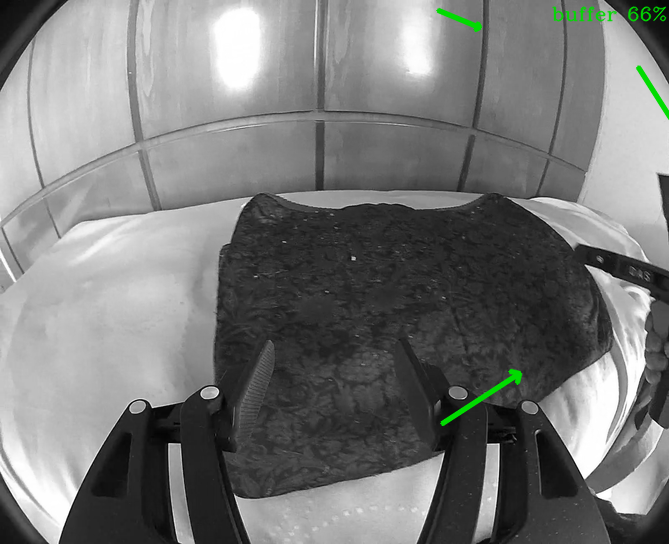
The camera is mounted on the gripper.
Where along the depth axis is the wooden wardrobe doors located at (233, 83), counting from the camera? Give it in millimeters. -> The camera is 341 millimeters from the wooden wardrobe doors located at (233, 83).
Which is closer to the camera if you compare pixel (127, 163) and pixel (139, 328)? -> Pixel (139, 328), by the look of it.
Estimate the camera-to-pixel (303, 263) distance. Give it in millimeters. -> That's 185 millimeters.
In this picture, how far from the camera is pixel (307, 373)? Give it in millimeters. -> I'd estimate 130 millimeters.
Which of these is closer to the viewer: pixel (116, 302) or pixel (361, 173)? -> That's pixel (116, 302).
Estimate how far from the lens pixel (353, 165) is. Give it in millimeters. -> Looks like 518 millimeters.
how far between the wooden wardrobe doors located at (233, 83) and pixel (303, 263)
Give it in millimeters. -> roughly 409 millimeters
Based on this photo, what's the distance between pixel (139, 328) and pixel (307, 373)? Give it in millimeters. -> They're about 198 millimeters apart.
